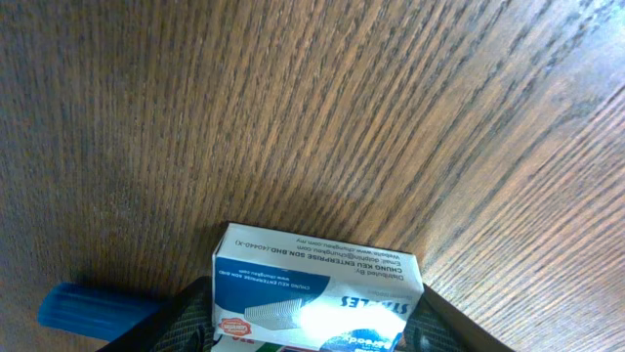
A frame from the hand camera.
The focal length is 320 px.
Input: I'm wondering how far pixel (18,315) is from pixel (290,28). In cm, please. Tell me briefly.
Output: Straight-line distance, pixel (290,28) to pixel (18,315): 16.2cm.
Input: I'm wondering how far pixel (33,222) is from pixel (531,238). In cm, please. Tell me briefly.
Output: Straight-line distance, pixel (531,238) to pixel (33,222): 14.4cm.
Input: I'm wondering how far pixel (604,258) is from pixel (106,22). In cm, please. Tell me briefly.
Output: Straight-line distance, pixel (106,22) to pixel (604,258): 13.0cm.
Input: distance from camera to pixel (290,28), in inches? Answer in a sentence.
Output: From the viewpoint of this photo, pixel (290,28) is 2.3in away.
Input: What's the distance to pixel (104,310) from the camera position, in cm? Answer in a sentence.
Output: The depth of pixel (104,310) is 10.2cm.
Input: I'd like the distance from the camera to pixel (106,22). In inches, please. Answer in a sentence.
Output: Pixel (106,22) lies at roughly 2.4in from the camera.
